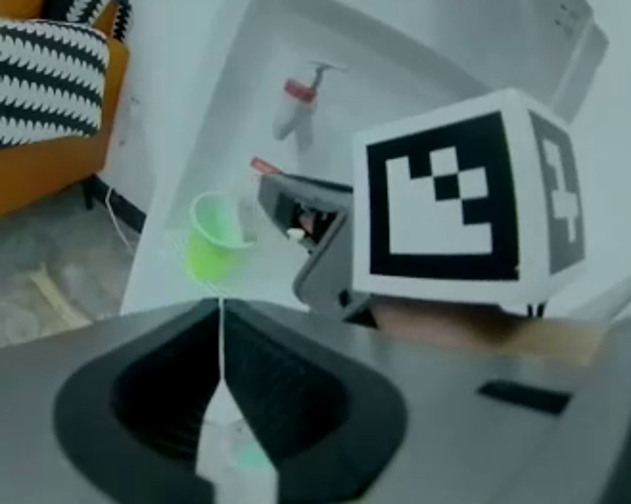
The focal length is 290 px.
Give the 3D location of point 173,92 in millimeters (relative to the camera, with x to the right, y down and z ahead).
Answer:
(-302, -342, 511)

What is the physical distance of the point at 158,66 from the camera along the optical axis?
476 mm

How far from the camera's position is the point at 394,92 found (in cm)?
21.2

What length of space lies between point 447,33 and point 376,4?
5.4cm

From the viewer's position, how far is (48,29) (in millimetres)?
244

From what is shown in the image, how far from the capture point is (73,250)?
619mm

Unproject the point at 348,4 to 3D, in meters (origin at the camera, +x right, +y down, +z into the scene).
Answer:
(0.035, -0.168, 0.160)

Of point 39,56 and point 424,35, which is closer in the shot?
point 424,35

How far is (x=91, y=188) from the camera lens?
0.701 m

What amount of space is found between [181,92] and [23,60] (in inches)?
13.07

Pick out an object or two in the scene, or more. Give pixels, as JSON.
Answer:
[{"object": "white water dispenser", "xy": [419, 43]}]

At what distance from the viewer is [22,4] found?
25.1cm

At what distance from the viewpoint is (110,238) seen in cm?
70.7

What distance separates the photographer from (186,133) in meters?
0.232

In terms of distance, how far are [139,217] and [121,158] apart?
0.187 metres

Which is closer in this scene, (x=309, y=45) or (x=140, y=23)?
(x=309, y=45)

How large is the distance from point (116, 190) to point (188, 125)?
0.670m

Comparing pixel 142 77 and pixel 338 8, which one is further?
pixel 142 77
